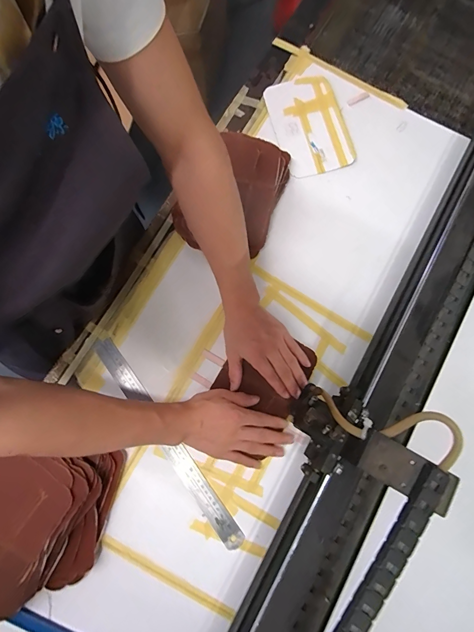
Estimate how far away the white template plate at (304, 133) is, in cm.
64.1
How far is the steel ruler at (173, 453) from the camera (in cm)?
53.2
